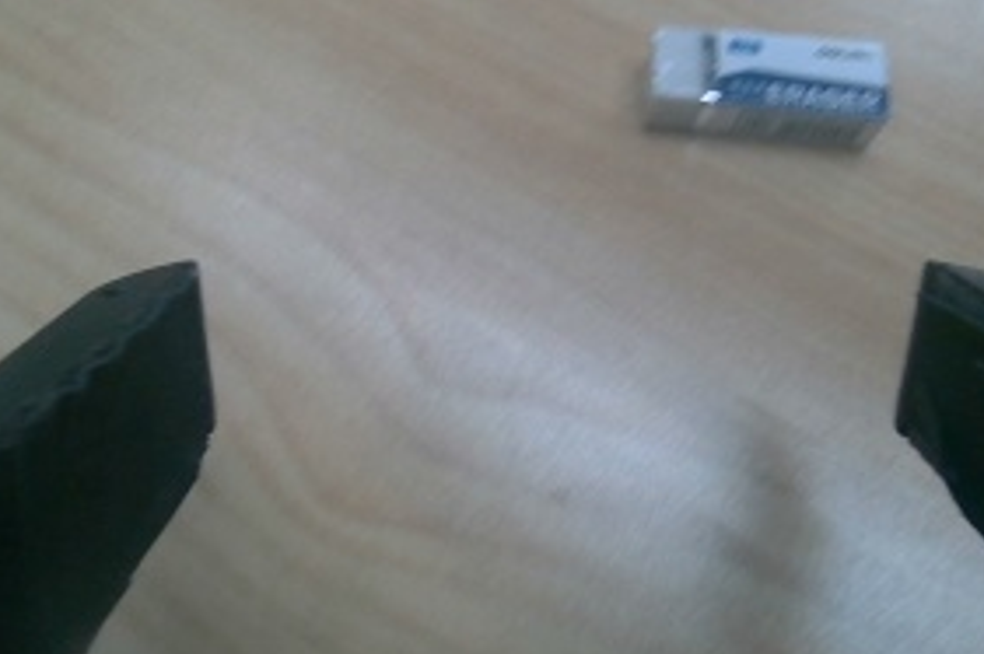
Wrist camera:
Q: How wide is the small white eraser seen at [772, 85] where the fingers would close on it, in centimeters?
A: 1.9 cm.
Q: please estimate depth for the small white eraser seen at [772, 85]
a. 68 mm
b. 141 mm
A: b
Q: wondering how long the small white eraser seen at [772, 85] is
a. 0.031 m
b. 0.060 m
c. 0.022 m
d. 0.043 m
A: d
